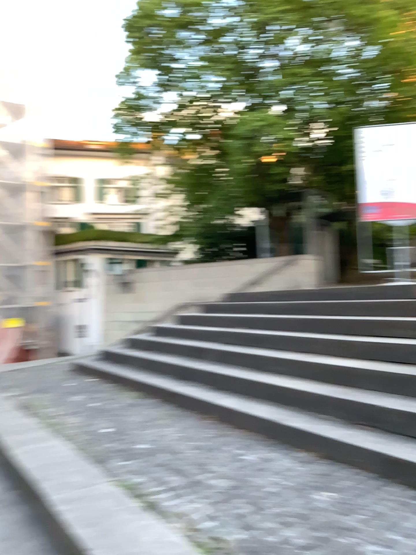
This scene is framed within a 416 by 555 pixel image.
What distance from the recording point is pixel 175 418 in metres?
3.72

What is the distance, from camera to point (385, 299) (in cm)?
477

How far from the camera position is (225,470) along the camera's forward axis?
8.46 feet

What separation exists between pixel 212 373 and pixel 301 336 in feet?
3.23

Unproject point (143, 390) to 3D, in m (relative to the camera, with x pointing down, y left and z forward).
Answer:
(1.24, 0.67, 4.86)

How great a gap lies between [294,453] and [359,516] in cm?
83

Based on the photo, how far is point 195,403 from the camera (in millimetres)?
4160

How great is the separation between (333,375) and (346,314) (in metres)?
1.31

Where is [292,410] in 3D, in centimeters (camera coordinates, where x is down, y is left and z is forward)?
(101, -62, 338)

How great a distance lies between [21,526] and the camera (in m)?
2.34

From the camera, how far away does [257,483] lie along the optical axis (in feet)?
7.84

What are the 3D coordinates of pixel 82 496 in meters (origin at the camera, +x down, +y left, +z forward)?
(1.13, 0.63, 2.34)

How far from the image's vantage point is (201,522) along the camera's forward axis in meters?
2.01

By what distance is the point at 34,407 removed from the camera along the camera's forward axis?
14.2 feet

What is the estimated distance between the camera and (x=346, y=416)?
3.05 m

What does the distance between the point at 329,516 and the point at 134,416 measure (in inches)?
84.4
